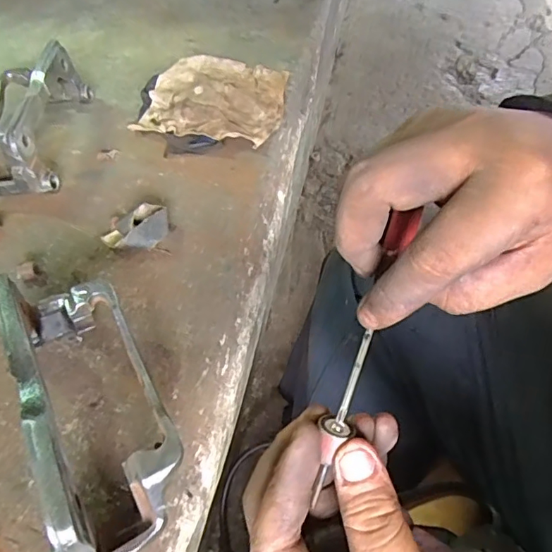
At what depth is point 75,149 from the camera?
21.11 inches

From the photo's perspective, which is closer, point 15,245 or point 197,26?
point 15,245

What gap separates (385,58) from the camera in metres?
1.066

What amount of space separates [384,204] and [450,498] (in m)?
0.339

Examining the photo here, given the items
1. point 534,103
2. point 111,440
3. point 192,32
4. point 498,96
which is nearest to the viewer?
point 534,103

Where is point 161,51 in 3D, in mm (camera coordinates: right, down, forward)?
(-156, -306, 662)

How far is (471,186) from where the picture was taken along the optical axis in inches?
6.30

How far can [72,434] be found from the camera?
340 millimetres

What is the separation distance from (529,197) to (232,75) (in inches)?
20.57

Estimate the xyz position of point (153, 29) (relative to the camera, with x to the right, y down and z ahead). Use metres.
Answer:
(-0.180, -0.361, 0.711)

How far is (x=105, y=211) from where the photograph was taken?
1.557ft

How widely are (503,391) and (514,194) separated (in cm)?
26.2

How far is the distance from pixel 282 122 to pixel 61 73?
9.83 inches

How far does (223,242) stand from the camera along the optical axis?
1.457 ft

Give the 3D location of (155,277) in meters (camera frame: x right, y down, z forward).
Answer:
(-0.103, 0.001, 0.422)

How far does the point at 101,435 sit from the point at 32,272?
0.544 feet

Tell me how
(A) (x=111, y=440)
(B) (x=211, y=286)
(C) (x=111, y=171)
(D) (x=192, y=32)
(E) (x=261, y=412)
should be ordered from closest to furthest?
(A) (x=111, y=440), (B) (x=211, y=286), (C) (x=111, y=171), (E) (x=261, y=412), (D) (x=192, y=32)

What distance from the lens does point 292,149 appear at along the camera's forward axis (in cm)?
55.3

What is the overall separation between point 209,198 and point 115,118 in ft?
0.608

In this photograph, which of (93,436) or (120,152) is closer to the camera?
(93,436)

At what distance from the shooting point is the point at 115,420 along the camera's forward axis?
0.345 m

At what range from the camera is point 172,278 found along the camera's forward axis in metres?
0.421

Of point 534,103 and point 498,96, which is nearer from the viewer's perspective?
point 534,103
